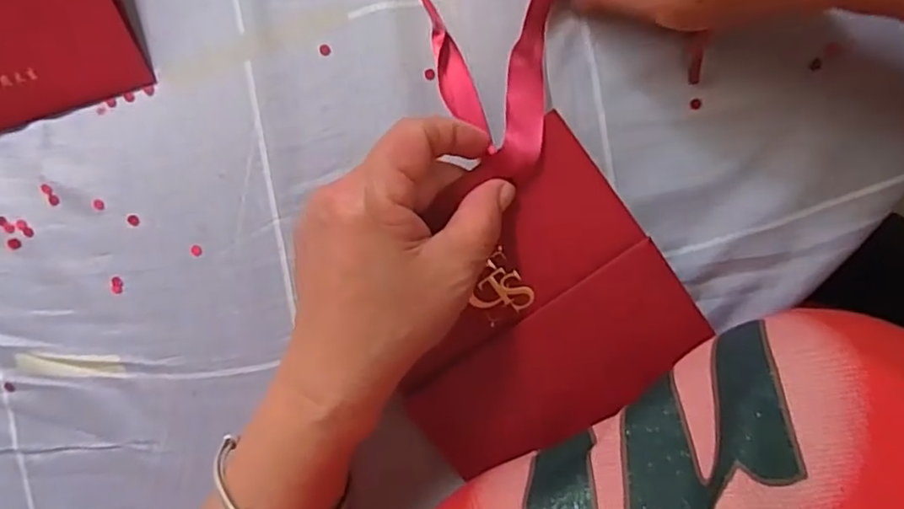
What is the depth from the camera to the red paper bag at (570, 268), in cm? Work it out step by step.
Edge pixels: (409, 414), (650, 239)
Physical size across the line of sight ≈ 13.5 cm
Size in pixels = √((650 − 409)² + (414 − 239)²) = 298 px
Focal length ≈ 630 px
Depth = focal length × physical size ÷ size in pixels = 630 × 13.5 ÷ 298 = 28.5 cm
